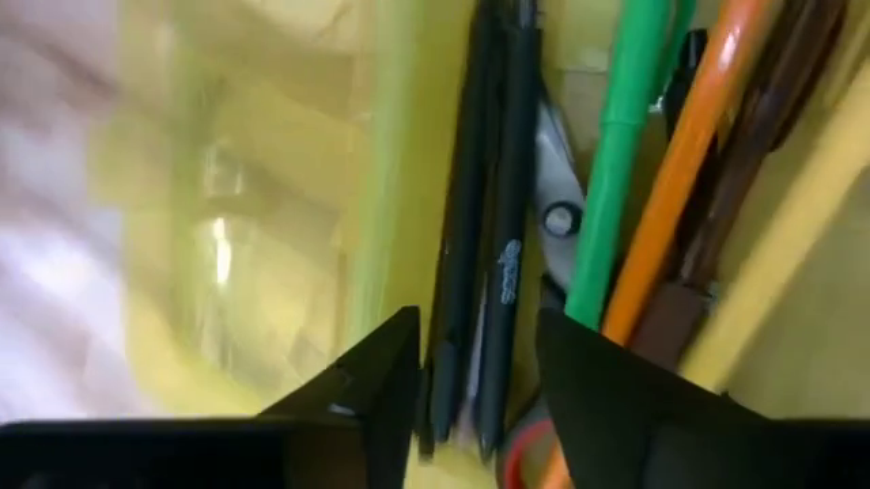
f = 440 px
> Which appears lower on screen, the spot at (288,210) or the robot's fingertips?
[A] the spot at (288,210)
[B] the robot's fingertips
B
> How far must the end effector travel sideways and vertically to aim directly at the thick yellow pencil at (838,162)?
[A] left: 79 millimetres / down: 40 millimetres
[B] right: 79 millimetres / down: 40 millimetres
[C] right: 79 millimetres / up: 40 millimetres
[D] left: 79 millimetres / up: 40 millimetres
C
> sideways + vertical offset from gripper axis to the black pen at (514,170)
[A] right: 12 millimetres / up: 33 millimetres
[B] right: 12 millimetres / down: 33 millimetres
A
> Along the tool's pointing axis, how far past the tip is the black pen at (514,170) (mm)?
30 millimetres.
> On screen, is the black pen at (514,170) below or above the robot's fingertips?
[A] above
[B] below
A
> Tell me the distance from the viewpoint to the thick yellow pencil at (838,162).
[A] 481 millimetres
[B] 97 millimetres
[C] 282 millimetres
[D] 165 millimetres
B
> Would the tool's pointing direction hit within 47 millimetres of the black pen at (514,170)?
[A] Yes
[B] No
A
